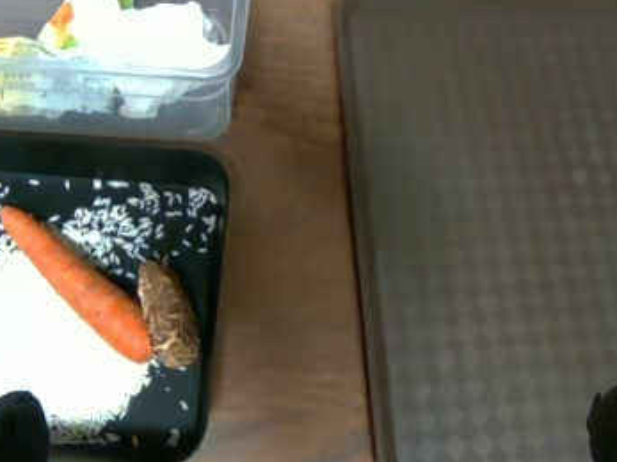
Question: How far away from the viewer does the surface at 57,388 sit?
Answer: 13.8in.

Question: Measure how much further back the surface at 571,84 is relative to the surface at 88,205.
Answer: 2.5in.

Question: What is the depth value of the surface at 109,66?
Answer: 12.6in.

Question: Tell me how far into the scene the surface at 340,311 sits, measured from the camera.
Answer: 15.0in.

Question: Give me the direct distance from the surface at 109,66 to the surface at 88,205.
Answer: 4.2in.

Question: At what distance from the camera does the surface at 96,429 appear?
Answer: 13.6in.

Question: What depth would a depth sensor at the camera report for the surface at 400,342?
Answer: 14.8in.

